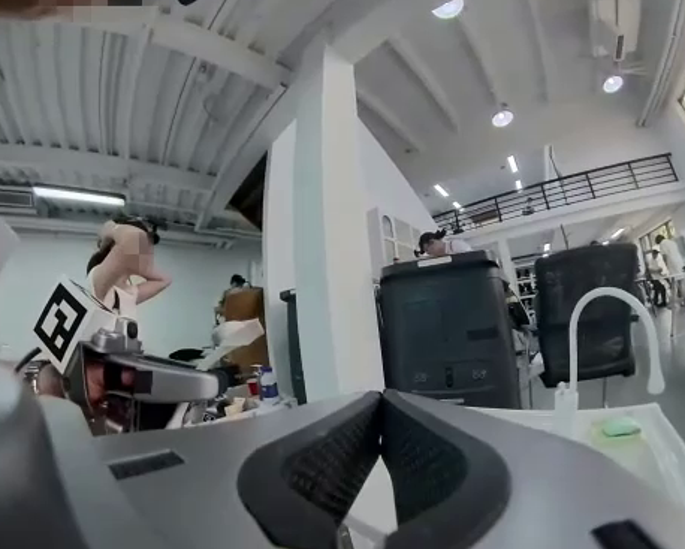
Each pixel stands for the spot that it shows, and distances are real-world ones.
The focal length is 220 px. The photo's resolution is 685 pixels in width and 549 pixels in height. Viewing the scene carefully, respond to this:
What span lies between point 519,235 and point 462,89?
12.419 feet

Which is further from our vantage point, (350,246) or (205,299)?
(205,299)

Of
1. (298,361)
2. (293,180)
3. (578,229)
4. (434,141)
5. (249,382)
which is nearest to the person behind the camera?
(293,180)

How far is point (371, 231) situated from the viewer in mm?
2303

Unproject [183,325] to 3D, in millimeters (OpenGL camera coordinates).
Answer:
(-2641, -799, -3417)

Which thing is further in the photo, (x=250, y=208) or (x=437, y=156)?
(x=437, y=156)

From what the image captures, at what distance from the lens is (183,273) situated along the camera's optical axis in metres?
3.569

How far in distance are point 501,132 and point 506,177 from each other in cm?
122.8

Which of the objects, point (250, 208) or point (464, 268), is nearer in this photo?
point (464, 268)

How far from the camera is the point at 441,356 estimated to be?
31.12 inches

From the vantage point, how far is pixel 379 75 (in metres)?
3.778

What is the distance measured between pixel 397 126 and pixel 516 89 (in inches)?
118.59

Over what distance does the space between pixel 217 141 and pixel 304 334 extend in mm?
2273

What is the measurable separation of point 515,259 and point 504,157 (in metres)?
2.708

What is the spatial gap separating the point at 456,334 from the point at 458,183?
6.395 m

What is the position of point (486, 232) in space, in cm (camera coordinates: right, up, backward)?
(355.0, 108.8, -484.4)

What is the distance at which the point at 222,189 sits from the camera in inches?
98.55

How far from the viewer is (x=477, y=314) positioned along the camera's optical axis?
2.472 ft

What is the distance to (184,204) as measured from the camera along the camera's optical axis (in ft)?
10.088

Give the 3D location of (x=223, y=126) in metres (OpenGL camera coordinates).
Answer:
(-1.164, 1.371, -1.867)

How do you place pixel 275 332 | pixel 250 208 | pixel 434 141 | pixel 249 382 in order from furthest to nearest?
pixel 434 141 > pixel 250 208 > pixel 275 332 > pixel 249 382

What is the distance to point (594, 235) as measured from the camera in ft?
10.748

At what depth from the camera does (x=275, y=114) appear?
1.577 m
